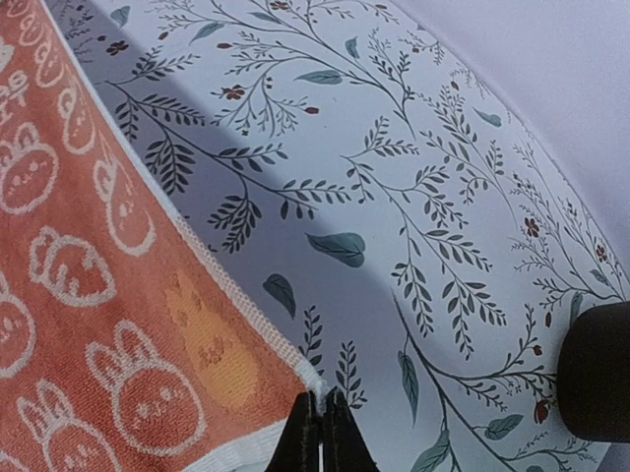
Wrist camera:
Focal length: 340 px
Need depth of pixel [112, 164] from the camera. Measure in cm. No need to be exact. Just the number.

15

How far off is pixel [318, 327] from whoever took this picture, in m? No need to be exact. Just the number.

0.16

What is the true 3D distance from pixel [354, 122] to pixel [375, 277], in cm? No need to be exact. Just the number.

10

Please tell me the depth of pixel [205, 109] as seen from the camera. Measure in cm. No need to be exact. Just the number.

19

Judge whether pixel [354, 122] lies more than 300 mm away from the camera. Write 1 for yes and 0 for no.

0

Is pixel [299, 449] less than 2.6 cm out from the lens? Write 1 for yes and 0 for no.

0

